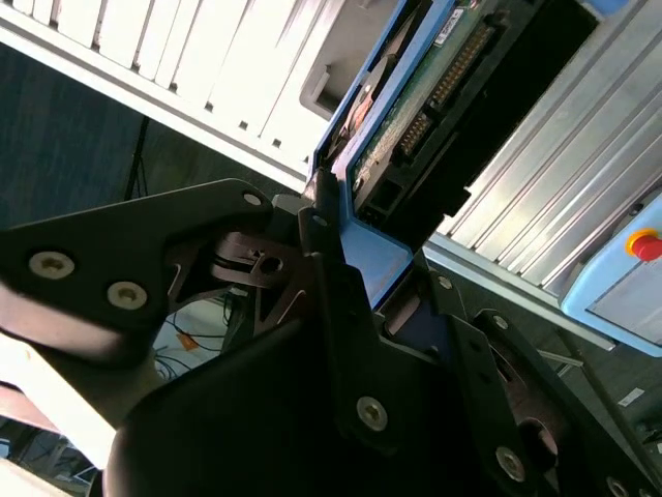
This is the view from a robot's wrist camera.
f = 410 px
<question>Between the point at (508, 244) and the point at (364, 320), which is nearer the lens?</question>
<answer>the point at (364, 320)</answer>
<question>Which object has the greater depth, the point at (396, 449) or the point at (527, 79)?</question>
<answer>the point at (527, 79)</answer>
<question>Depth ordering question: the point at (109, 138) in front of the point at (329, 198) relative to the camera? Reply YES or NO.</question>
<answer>NO</answer>
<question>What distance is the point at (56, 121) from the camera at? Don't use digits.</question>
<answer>one thousand two hundred forty millimetres</answer>
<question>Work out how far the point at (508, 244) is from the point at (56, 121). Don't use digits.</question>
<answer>one thousand three hundred thirty-nine millimetres</answer>
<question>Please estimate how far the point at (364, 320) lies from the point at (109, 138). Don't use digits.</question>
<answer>one thousand four hundred ten millimetres</answer>
